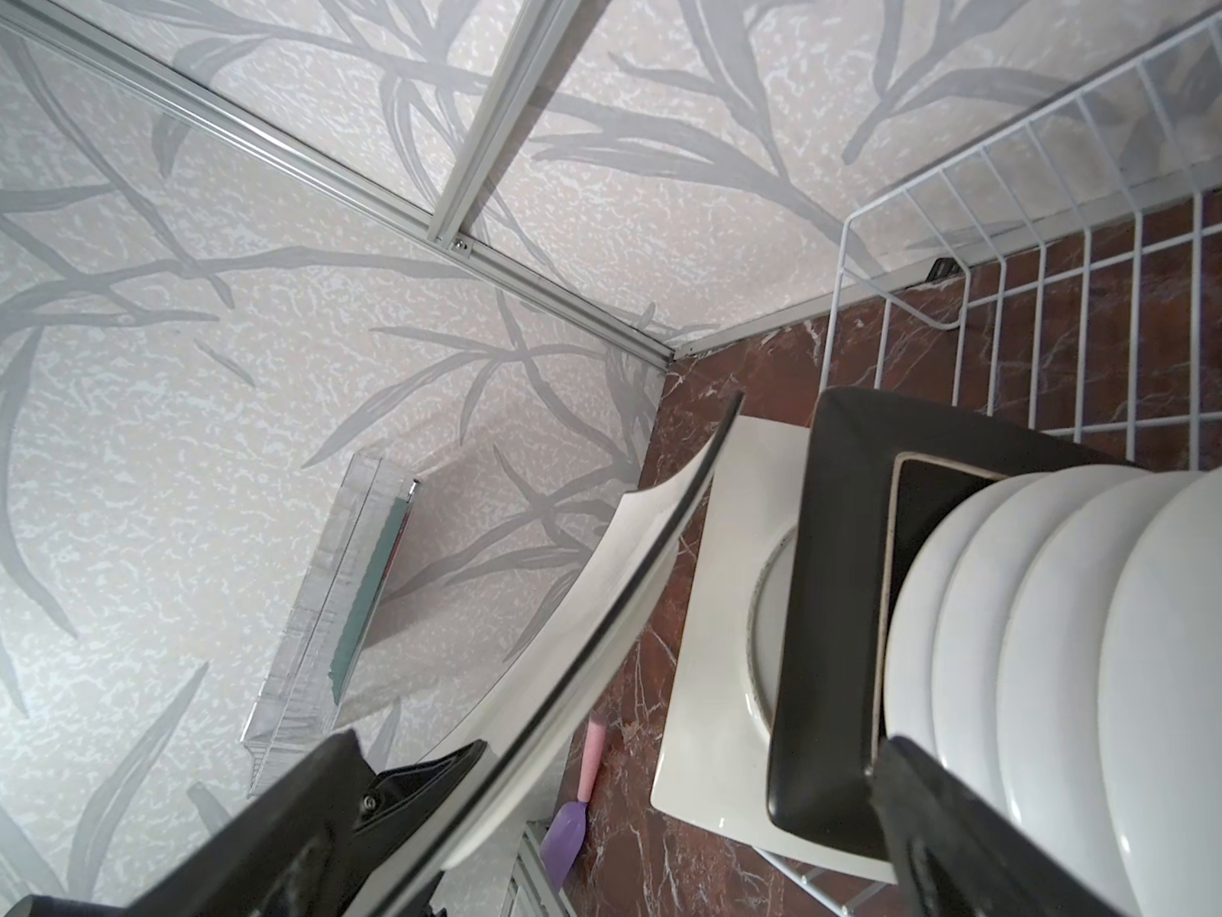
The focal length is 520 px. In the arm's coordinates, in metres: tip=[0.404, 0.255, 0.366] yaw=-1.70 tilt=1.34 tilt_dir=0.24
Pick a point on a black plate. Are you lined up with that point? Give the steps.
Black plate: pixel (825, 594)
Where the gripper would land if lowered straight down: (1061, 816)
Error right in the image ~ -0.043 m
Error up in the image ~ 0.083 m
Image right, in the arm's axes = (cos(yaw), sin(yaw)) = (cos(-1.70), sin(-1.70)) = (-0.129, -0.992)
Image up, in the arm's axes = (-sin(yaw), cos(yaw)) = (0.992, -0.129)
Move = error right * image right + error up * image up = -0.043 * (-0.129, -0.992) + 0.083 * (0.992, -0.129) = (0.088, 0.032) m
Goal = tip + move = (0.404, 0.255) + (0.088, 0.032) = (0.492, 0.287) m
Distance to move = sqrt(0.088**2 + 0.032**2) = 0.094 m
Lined up (within 0.02 m)? 0.094 >= 0.02, so no
